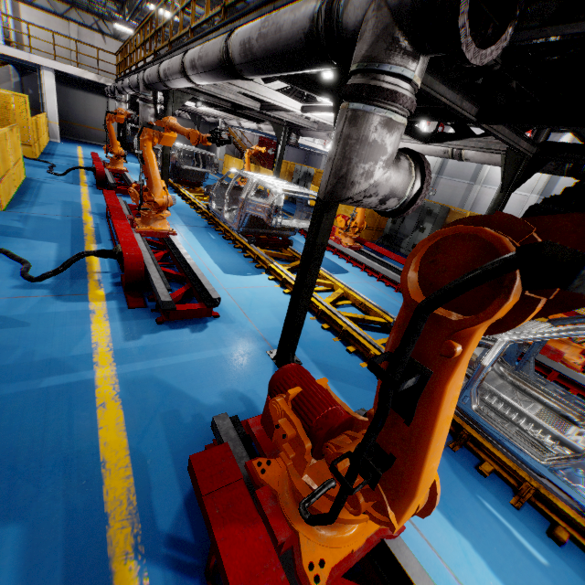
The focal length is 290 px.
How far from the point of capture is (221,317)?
4.58 m

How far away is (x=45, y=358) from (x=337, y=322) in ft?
12.5

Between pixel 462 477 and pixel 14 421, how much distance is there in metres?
4.14

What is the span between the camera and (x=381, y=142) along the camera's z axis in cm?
200

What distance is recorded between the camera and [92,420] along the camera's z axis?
2.59 m

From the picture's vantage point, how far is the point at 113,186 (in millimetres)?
9680

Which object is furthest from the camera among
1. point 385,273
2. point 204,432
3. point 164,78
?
point 385,273

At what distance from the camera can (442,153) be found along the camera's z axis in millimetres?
6188

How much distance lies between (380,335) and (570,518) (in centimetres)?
304

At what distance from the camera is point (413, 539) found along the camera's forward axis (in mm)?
2328

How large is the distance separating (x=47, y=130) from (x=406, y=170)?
76.4 ft

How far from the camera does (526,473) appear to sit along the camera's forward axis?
2.92 meters

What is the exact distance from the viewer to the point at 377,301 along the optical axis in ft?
22.1

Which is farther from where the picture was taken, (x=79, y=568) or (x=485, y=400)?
(x=485, y=400)

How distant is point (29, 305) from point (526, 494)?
6002 mm

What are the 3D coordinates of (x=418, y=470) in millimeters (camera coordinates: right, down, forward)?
(490, 693, 1141)

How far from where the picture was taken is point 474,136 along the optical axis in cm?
550

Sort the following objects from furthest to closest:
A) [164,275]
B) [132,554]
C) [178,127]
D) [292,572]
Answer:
[178,127], [164,275], [132,554], [292,572]

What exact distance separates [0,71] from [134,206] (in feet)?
91.6

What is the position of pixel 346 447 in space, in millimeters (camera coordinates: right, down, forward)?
(277, 789, 1489)

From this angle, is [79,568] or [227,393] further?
[227,393]

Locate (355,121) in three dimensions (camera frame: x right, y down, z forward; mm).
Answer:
(425, -1163, 1985)

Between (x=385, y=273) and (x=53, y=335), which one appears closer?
(x=53, y=335)
